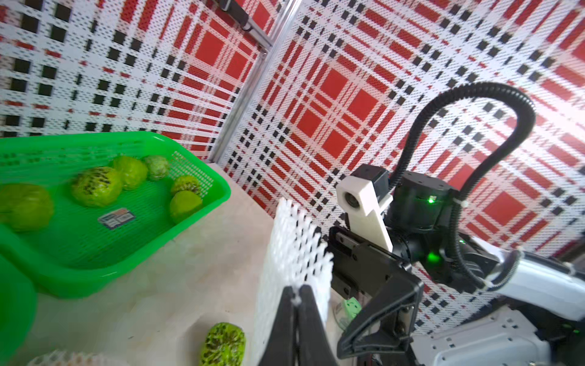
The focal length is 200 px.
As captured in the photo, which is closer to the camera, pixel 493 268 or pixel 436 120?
pixel 493 268

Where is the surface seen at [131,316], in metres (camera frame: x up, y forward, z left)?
(-0.193, 0.312, 0.250)

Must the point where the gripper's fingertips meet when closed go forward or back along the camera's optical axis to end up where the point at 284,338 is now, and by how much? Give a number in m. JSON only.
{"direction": "back", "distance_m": 0.031}

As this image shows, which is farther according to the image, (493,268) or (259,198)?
(259,198)

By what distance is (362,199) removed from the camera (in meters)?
0.19

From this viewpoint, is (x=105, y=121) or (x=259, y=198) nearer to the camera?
(x=105, y=121)

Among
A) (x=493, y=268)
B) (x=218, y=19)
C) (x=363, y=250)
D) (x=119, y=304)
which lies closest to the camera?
(x=363, y=250)

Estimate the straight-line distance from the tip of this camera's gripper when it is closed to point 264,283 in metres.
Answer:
0.03

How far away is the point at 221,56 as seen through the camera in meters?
0.60

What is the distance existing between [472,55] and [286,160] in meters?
0.60

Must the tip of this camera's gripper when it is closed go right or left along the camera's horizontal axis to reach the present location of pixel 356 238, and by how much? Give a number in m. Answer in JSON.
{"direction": "right", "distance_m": 0.072}

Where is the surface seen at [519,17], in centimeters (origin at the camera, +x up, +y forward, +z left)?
(37.7, 50.5, -55.3)

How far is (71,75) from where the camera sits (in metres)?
0.39

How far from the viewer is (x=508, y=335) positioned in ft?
1.13

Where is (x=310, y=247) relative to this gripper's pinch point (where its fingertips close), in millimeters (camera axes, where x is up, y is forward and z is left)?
(16, 19, -8)

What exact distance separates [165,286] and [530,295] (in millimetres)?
570

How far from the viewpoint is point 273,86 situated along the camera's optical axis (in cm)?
74.2

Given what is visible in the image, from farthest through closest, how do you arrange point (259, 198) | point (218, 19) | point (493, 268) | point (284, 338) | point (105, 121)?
1. point (259, 198)
2. point (218, 19)
3. point (105, 121)
4. point (493, 268)
5. point (284, 338)

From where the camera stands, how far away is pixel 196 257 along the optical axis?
1.486ft

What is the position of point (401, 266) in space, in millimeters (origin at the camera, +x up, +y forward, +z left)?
(-79, 202, -104)

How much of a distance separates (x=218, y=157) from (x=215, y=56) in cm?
37.7

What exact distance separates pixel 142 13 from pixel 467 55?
2.531 feet

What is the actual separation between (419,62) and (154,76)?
704 millimetres

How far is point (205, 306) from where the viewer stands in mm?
386

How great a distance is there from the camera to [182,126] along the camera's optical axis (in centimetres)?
66.0

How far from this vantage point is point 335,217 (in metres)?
0.73

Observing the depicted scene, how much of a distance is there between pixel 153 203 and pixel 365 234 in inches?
19.05
